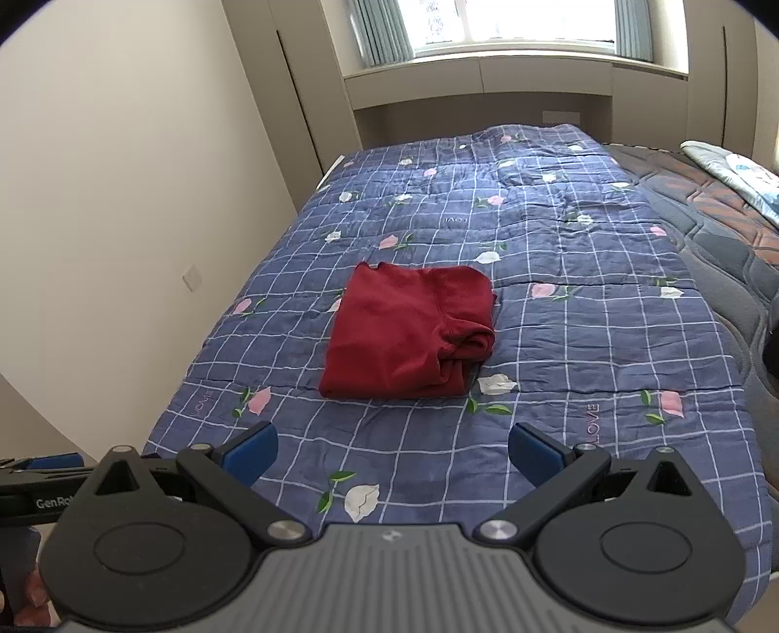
(1) For a two-finger grasp, how wide is the dark red garment? Give it in millimeters.
Solution: About 242 mm.
(2) For the log: distance between the dark red garment at x=409, y=330 and the blue checked quilt at x=609, y=345? Give it in millimeters.
Solution: About 301 mm.
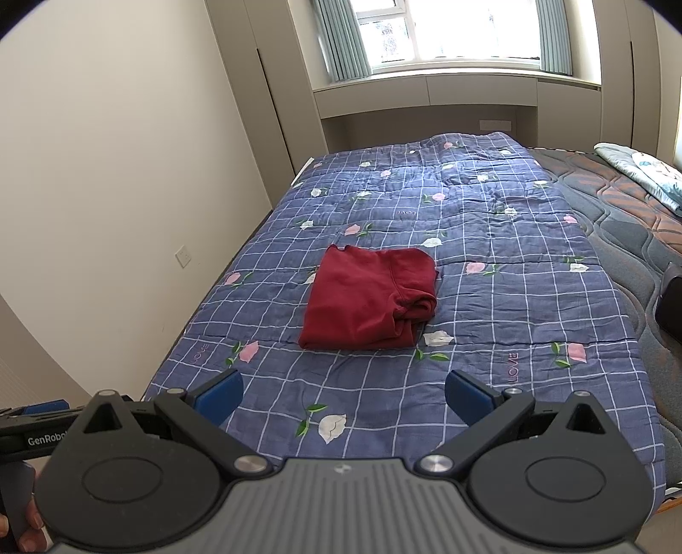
(3) For the log: distance between the blue checked quilt at x=531, y=314 and the dark red garment at x=370, y=298? Give it in millimeters.
Solution: About 307 mm.
